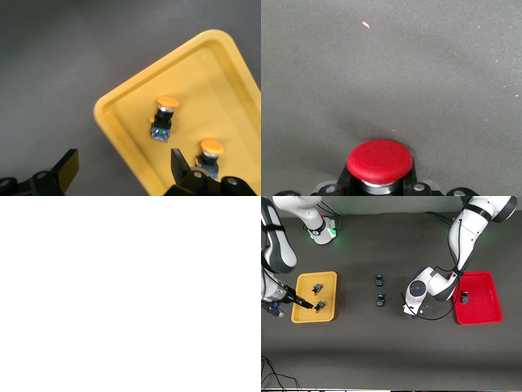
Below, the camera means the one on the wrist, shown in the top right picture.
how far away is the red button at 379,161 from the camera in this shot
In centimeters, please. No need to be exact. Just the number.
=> 13
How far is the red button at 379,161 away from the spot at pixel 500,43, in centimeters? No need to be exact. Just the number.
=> 10
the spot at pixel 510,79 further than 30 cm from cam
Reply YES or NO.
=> NO
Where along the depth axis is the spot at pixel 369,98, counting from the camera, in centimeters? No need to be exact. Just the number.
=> 15
